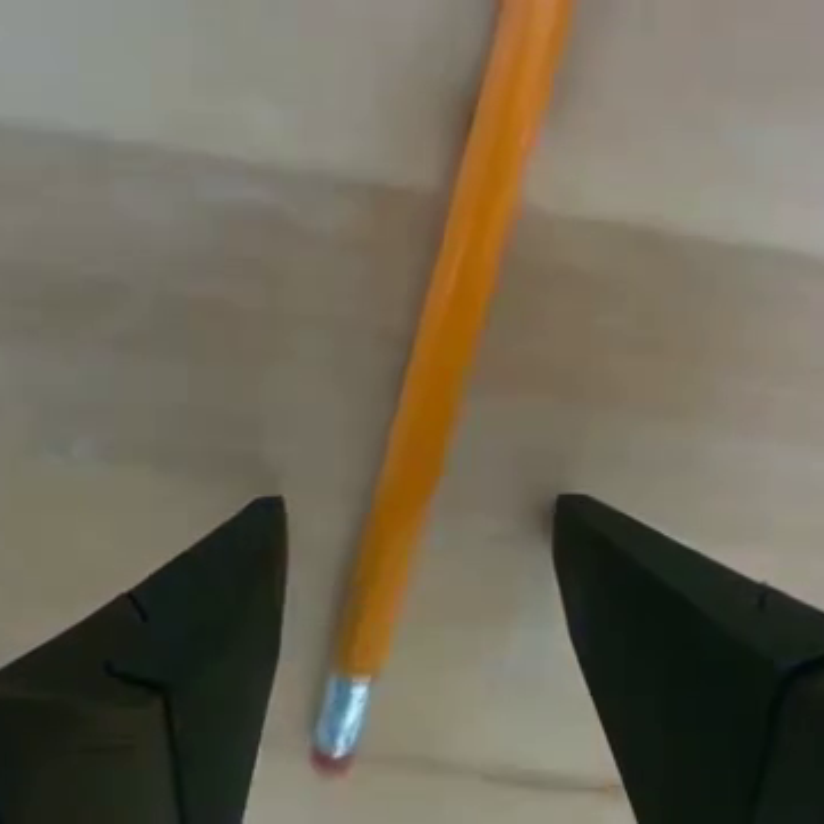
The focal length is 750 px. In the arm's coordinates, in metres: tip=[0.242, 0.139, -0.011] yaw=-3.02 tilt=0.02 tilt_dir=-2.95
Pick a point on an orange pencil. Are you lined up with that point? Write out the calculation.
Orange pencil: pixel (440, 369)
Spot straight below the gripper: (442, 540)
Gap right in the image ≈ -0.002 m
Gap up in the image ≈ 0.026 m
Image right, in the arm's axes = (cos(yaw), sin(yaw)) = (cos(-3.02), sin(-3.02)) = (-0.993, -0.121)
Image up, in the arm's axes = (-sin(yaw), cos(yaw)) = (0.121, -0.993)
Move = gap right × image right + gap up × image up = -0.002 × (-0.993, -0.121) + 0.026 × (0.121, -0.993) = (0.005, -0.026) m
New position = tip + move = (0.242, 0.139) + (0.005, -0.026) = (0.247, 0.113) m
Length of the move = √(0.005² + (-0.026)²) = 0.026 m
Lined up (within 0.02 m)? 0.026 ≥ 0.02, so no
